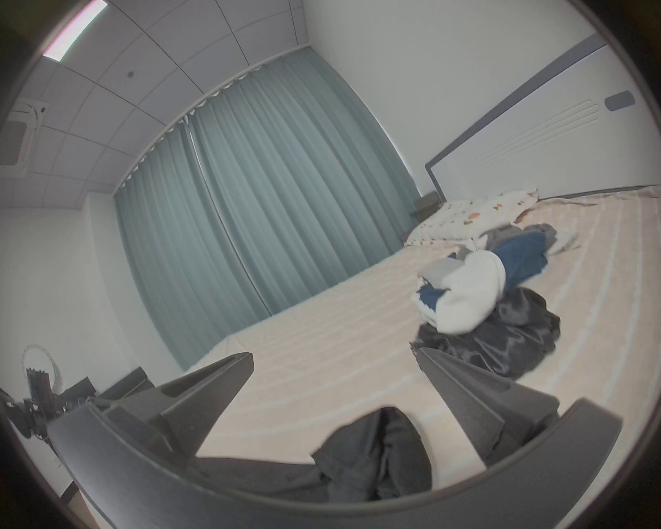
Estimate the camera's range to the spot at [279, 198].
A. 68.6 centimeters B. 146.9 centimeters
B.
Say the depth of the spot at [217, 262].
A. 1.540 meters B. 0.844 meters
A.
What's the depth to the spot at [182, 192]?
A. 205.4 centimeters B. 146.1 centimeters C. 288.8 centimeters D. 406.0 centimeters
B.
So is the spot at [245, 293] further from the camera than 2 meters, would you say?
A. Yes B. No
B.
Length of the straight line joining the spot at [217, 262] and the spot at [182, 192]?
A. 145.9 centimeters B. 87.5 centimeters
B.
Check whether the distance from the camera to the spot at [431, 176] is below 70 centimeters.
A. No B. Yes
A.
